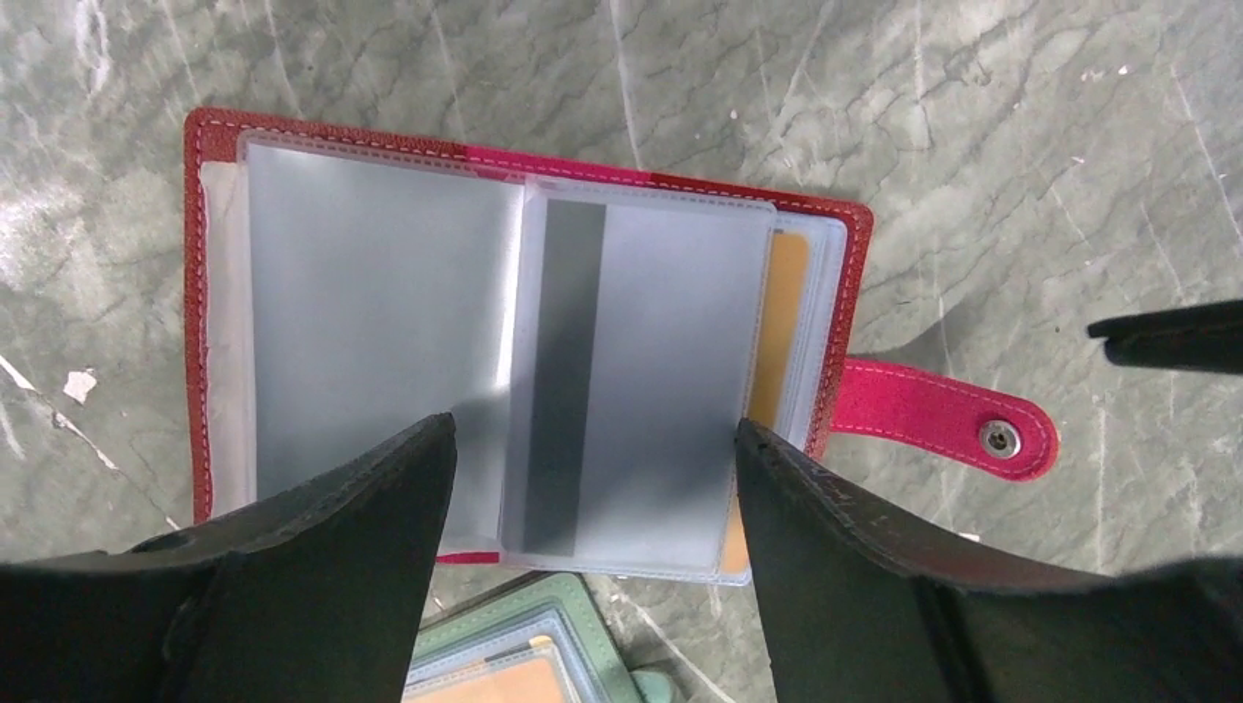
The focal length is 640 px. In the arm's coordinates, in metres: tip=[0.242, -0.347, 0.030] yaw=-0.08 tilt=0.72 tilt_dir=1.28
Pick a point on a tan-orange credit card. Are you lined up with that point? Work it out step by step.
Tan-orange credit card: pixel (792, 249)
Spot straight below the gripper: (594, 429)
Error right in the picture ≈ 0.044 m
Error up in the picture ≈ 0.042 m
Picture right, in the arm's axes = (cos(yaw), sin(yaw)) = (cos(-0.08), sin(-0.08)) = (0.997, -0.080)
Picture up, in the arm's axes = (-sin(yaw), cos(yaw)) = (0.080, 0.997)
Move = error right · picture right + error up · picture up = 0.044 · (0.997, -0.080) + 0.042 · (0.080, 0.997) = (0.047, 0.038) m
Goal = tip + move = (0.242, -0.347) + (0.047, 0.038) = (0.289, -0.309) m
Distance to move = √(0.047² + 0.038²) = 0.060 m
Lined up (within 0.02 m)? 0.060 ≥ 0.02, so no
